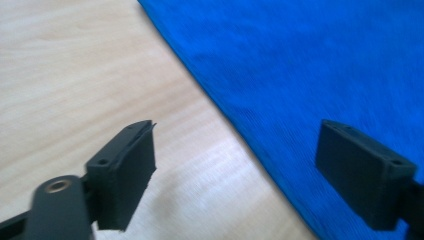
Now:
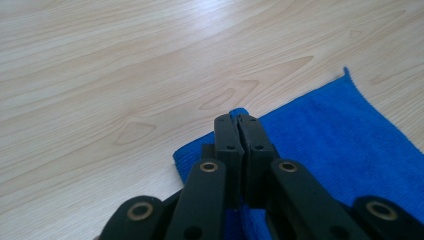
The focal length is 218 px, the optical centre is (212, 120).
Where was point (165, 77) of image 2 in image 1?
out of view
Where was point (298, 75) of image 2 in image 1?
out of view
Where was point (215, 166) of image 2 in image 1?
on the gripper
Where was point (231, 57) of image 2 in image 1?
out of view
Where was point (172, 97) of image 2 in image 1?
out of view
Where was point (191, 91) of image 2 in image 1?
out of view
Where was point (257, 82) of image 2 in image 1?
out of view
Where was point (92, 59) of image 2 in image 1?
out of view
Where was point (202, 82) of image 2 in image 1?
out of view
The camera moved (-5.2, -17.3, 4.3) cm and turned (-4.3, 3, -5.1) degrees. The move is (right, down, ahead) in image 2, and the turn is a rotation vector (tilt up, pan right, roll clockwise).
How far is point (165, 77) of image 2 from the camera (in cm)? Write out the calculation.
Same point in image 1: out of view, so can't triangulate
Depth ≈ 18.8 cm
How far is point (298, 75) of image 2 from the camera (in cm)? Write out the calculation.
Same point in image 1: out of view, so can't triangulate
Depth ≈ 20.8 cm
